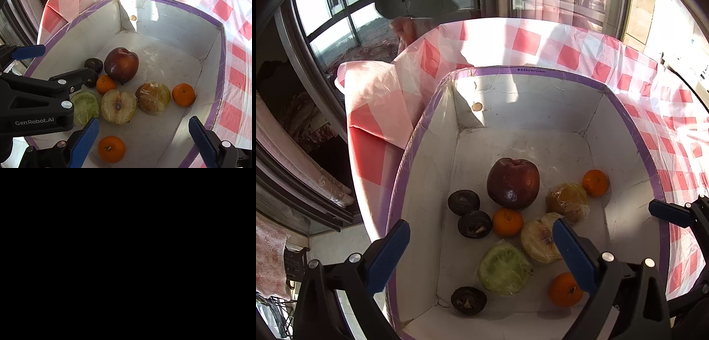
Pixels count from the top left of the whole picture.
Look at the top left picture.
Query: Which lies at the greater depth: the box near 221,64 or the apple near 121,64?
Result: the apple
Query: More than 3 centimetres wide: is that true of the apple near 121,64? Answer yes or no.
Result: yes
